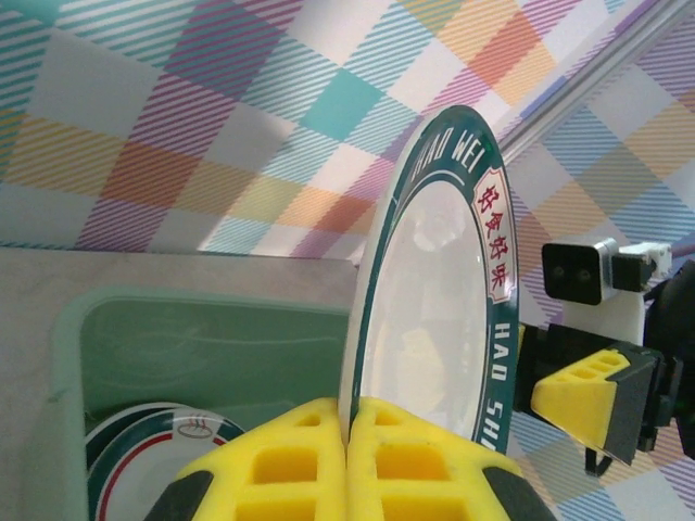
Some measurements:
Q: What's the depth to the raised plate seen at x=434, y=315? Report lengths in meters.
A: 0.173 meters
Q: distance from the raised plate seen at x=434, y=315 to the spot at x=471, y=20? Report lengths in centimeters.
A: 47.8 centimeters
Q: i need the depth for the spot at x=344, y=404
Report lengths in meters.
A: 0.079 meters
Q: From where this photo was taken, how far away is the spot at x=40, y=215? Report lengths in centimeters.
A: 46.5 centimeters
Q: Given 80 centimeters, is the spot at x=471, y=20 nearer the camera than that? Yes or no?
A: Yes
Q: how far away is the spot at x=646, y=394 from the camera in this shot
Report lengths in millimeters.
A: 244 millimeters
